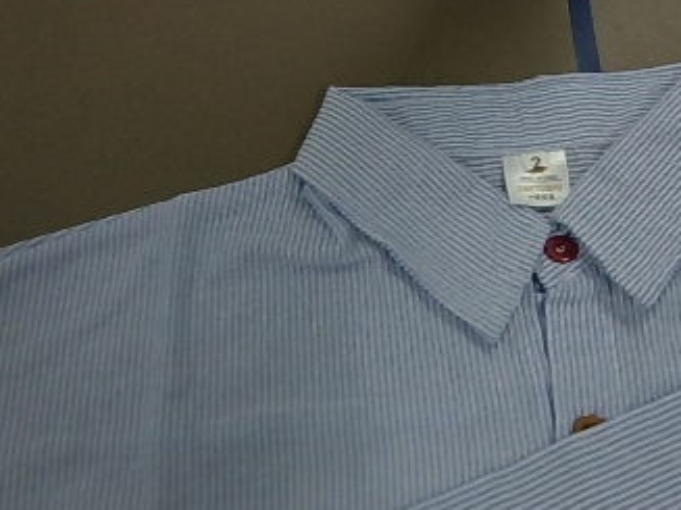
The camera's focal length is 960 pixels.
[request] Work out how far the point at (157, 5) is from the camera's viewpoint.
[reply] 0.433 m
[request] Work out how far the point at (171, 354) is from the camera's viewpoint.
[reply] 0.360 m
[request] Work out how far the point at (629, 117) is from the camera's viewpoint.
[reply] 0.385 m
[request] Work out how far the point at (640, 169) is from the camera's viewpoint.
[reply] 0.370 m
